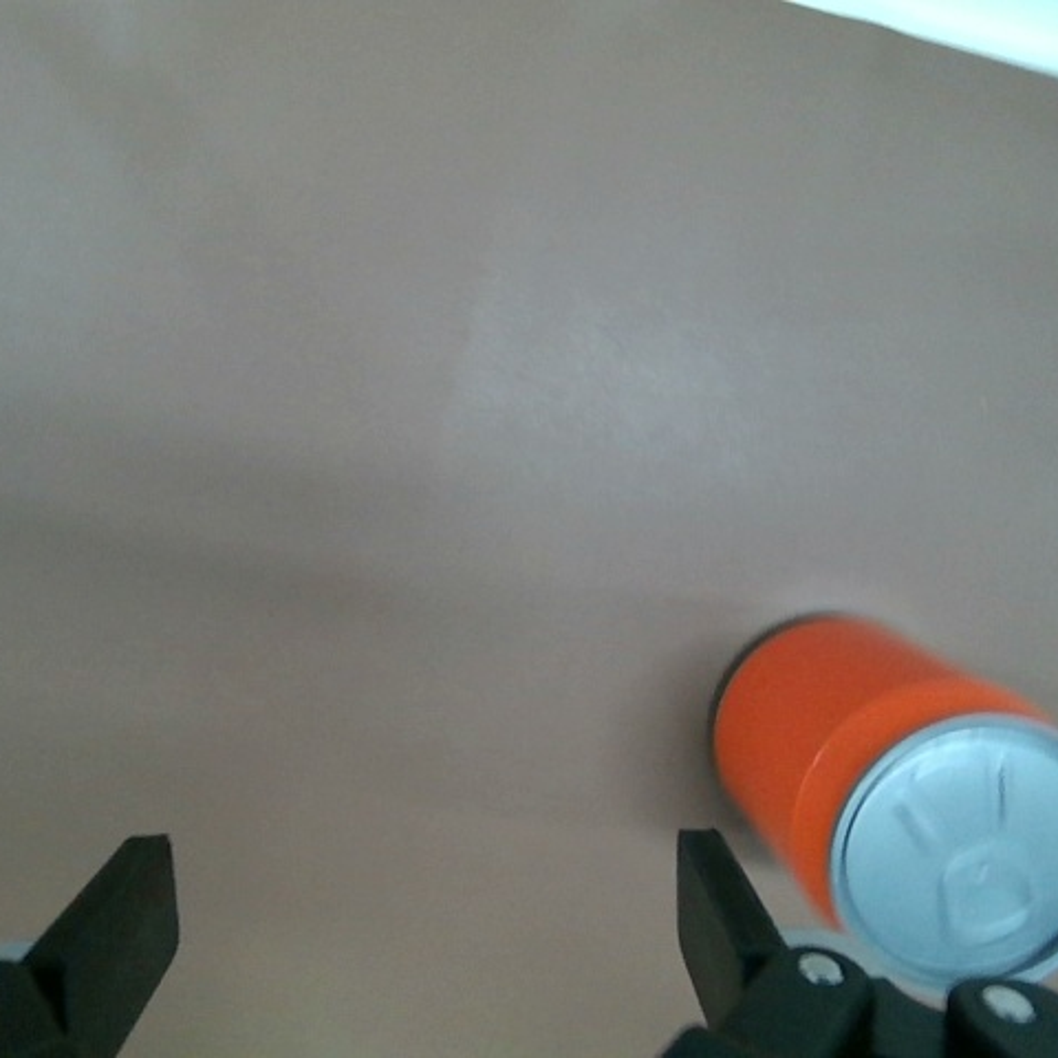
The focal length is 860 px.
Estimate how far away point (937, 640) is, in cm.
66.1
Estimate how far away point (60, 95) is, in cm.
58.9
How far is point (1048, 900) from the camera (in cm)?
47.4
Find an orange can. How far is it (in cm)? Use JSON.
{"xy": [926, 803], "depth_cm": 46.3}
